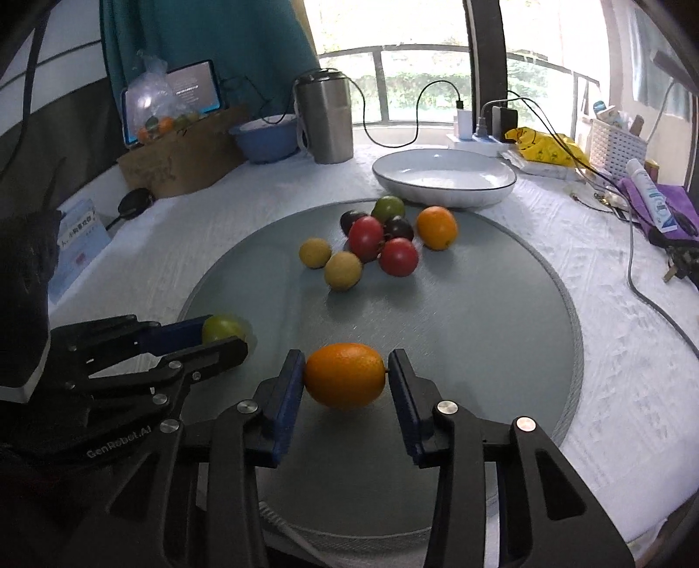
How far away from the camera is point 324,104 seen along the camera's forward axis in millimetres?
354

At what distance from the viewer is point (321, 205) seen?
311mm

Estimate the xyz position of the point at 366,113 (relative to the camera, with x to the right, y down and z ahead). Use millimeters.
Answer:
(153, -1276, 1711)

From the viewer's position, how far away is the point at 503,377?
12.5 cm

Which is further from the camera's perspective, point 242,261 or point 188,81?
point 188,81

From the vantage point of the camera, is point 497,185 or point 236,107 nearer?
point 497,185

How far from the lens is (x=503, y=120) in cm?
34.8

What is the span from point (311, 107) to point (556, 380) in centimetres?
45.9

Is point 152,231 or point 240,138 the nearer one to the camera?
point 152,231

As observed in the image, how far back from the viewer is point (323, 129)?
1.274ft

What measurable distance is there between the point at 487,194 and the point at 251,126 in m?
0.473

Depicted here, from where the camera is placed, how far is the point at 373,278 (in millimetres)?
200

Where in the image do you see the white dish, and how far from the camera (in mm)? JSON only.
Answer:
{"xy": [441, 192], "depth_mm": 229}

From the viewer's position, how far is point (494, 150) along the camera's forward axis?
0.383m

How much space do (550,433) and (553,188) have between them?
34.2cm

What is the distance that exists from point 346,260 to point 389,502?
0.149m

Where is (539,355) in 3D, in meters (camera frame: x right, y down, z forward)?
(0.118, 0.042, 0.128)

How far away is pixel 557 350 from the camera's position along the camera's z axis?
126mm
